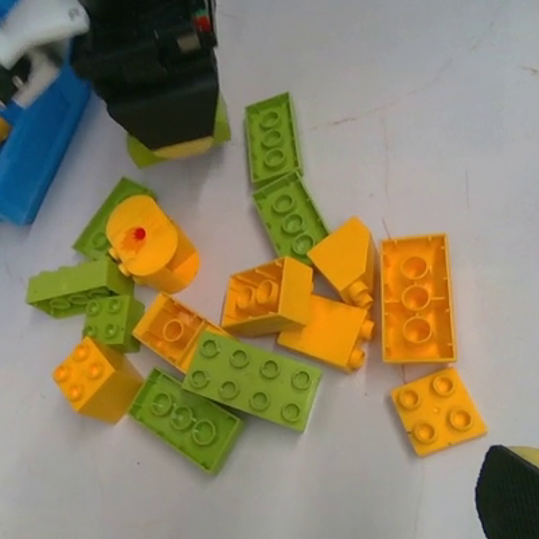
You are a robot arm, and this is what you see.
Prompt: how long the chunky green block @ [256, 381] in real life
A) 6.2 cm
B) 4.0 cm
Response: A

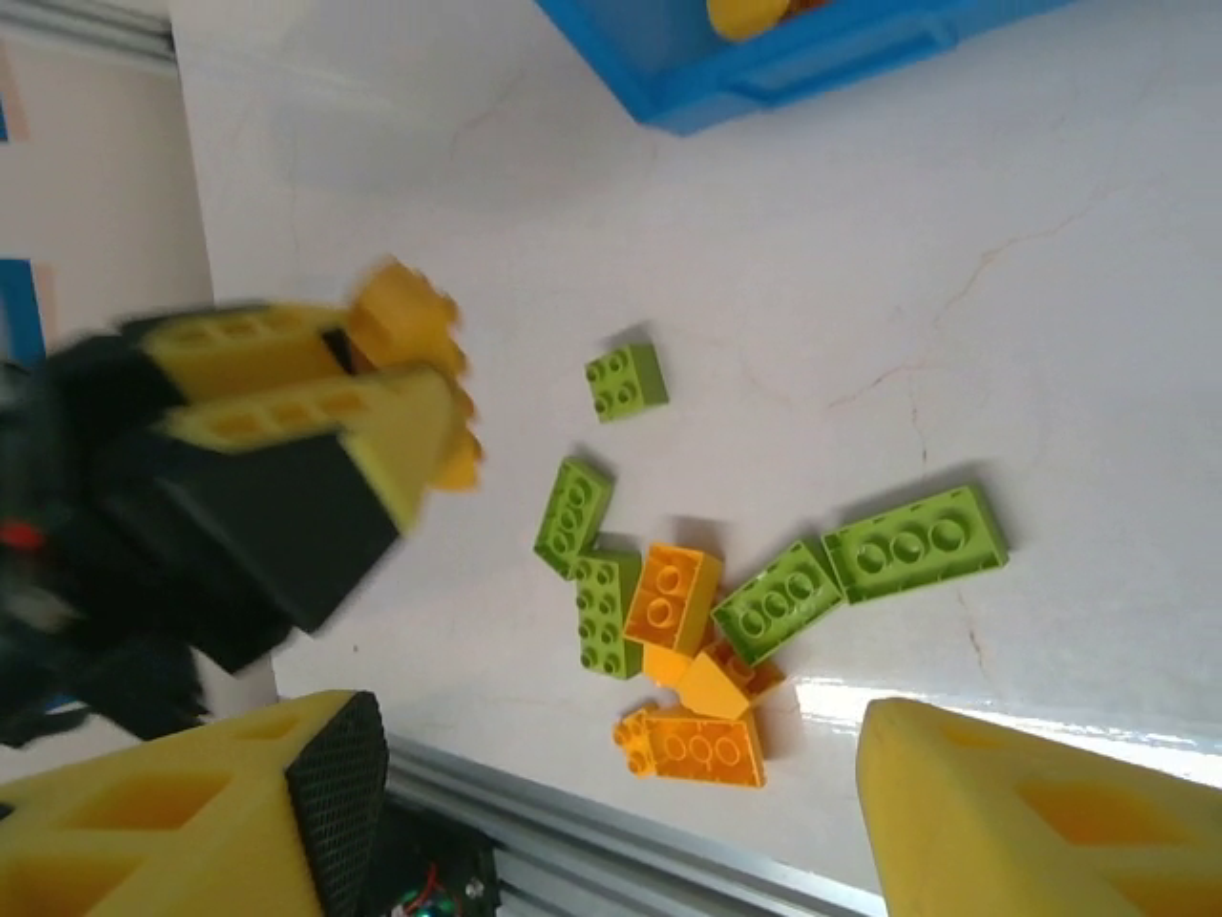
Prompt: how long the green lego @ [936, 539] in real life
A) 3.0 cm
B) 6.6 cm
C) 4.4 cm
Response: B

